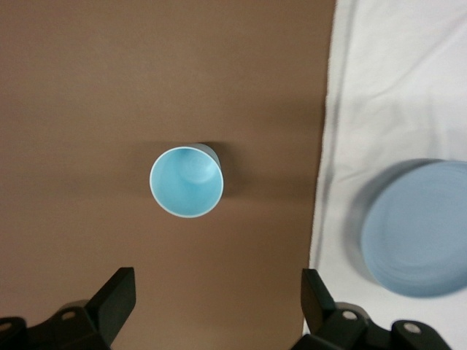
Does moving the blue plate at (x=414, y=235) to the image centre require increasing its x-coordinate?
No
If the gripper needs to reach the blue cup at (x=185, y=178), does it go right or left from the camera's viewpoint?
Left
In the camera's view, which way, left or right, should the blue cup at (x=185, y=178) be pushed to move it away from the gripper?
Left
